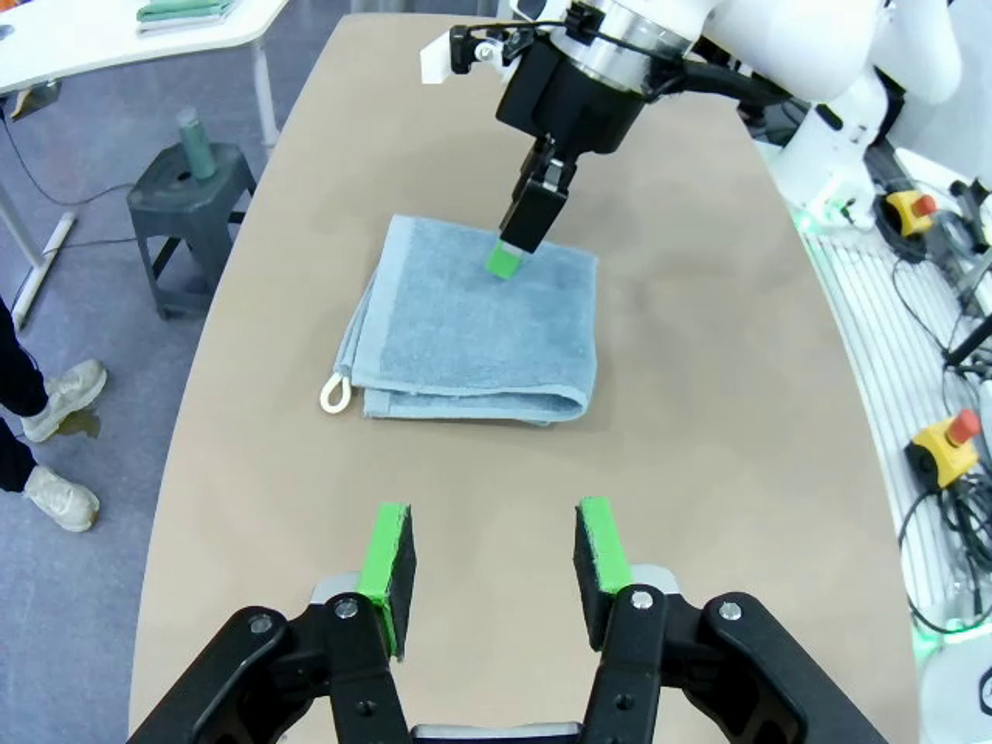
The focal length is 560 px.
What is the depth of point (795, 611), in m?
0.36
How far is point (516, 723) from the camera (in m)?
0.30
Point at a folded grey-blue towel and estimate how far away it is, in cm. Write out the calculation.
Location: (481, 326)
Edges: (354, 315), (594, 324)
Size in pixels = sqrt((594 - 354)**2 + (324 - 315)**2) = 240 px
Physical size ~ 19.7 cm
Depth = focal length * physical size / size in pixels = 560 * 19.7 / 240 = 46.0 cm
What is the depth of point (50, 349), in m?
1.35
